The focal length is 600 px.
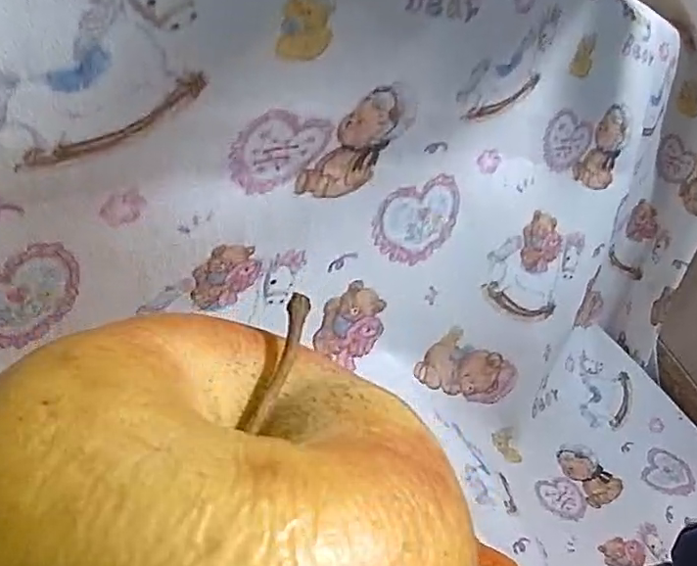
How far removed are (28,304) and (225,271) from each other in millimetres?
57

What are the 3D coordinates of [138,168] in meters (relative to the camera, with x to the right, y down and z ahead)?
(-0.044, -0.025, 0.122)

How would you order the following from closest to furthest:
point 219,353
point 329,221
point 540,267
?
1. point 219,353
2. point 329,221
3. point 540,267

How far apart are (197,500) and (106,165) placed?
82mm

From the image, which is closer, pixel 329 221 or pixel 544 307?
pixel 329 221

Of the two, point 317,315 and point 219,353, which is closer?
point 219,353

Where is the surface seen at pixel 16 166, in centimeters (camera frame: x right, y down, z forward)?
(-6.2, -2.4, 10.1)

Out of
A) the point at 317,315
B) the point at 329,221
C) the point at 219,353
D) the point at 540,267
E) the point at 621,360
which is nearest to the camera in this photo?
the point at 219,353

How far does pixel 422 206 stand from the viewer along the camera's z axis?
7.96 inches

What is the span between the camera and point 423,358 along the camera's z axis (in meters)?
0.237

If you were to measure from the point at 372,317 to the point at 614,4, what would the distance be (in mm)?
158

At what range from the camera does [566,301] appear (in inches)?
9.95

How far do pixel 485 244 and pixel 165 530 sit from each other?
0.186 metres

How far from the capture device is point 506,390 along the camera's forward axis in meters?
0.254

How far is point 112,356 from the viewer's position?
7.4 centimetres

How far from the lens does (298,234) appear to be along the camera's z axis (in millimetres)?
175

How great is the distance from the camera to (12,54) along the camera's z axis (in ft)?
0.279

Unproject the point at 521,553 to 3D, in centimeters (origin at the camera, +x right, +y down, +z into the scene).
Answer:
(6.3, 8.6, 18.2)

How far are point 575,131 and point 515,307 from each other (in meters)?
0.075

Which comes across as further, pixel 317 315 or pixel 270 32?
pixel 317 315

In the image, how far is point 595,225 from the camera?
251 millimetres

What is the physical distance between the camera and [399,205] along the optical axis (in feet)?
0.642

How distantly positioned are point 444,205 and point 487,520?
10.6cm
